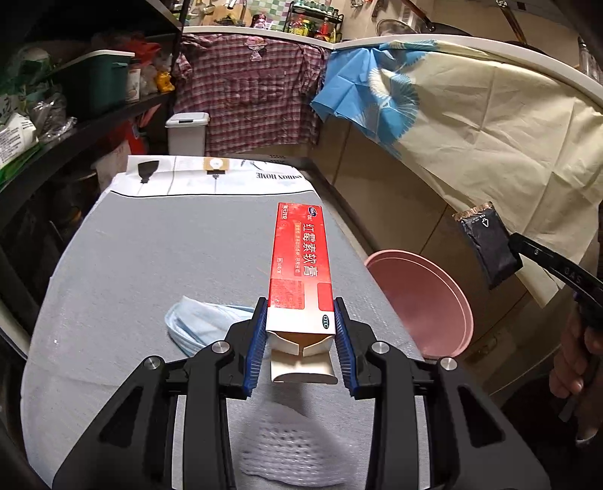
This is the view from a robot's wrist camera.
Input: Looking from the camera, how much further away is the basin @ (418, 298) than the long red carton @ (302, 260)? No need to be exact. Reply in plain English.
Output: Around 35 centimeters deeper.
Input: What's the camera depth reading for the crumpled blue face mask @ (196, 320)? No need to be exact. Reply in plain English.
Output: Approximately 19 centimeters.
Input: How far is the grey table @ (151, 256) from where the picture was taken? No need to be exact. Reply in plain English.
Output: It's roughly 26 centimeters from the lens.
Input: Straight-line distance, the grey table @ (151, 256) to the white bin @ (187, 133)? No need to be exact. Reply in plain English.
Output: approx 82 centimeters
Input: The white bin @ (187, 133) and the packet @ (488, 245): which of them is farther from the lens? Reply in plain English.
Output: I think the white bin.
